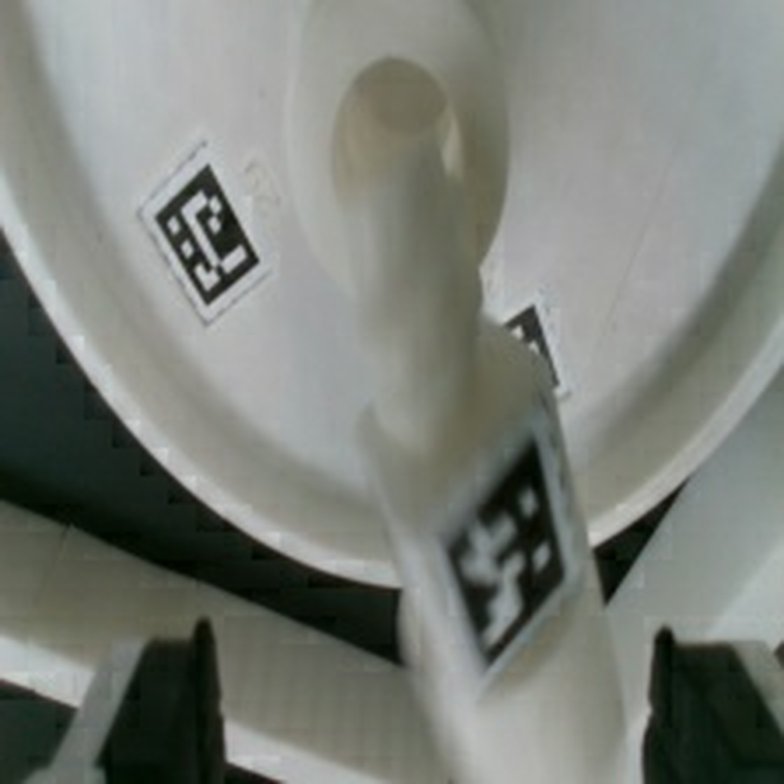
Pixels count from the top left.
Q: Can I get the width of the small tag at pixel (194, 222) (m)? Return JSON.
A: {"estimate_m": 0.022}
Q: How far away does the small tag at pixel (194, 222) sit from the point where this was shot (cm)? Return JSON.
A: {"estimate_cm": 14.6}
